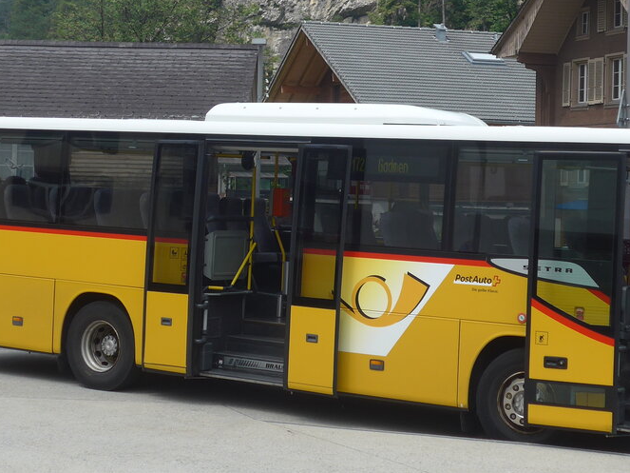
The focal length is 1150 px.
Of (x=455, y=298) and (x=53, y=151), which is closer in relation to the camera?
(x=455, y=298)

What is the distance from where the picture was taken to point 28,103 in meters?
38.7

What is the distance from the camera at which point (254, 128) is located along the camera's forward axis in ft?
39.9

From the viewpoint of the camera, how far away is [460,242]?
1080 centimetres

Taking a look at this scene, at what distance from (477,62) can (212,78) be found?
1556cm

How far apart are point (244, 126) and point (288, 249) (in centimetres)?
140

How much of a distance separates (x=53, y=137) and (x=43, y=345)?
95.6 inches

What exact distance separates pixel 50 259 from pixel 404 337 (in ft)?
15.5

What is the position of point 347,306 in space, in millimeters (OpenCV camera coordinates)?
(319, 688, 11354)

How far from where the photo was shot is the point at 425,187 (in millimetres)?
10980

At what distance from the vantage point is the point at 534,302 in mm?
10200

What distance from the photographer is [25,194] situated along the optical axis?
13.9 meters

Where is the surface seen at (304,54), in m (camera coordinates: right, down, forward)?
(-0.46, -7.93, 50.07)

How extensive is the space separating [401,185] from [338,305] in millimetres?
1336

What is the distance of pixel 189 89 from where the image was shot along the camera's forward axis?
126ft

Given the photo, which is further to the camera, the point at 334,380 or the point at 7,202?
the point at 7,202

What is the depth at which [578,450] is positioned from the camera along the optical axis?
33.7ft

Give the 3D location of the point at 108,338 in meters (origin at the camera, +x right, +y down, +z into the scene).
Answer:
(-2.33, 1.14, 13.30)

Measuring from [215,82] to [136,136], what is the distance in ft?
84.9

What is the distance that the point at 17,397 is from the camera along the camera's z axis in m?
12.4
